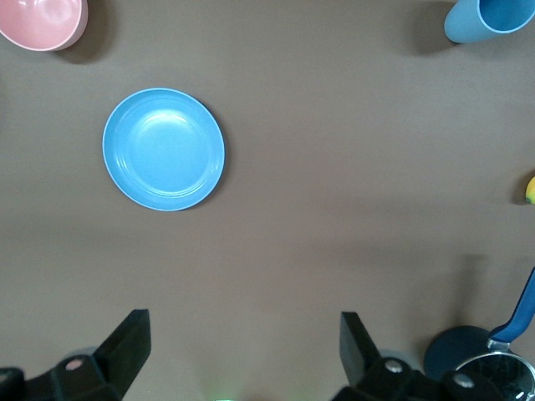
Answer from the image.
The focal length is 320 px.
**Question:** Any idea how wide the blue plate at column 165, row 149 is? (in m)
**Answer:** About 0.198 m, judging by the image.

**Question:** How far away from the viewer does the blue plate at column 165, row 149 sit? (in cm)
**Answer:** It's roughly 53.8 cm from the lens.

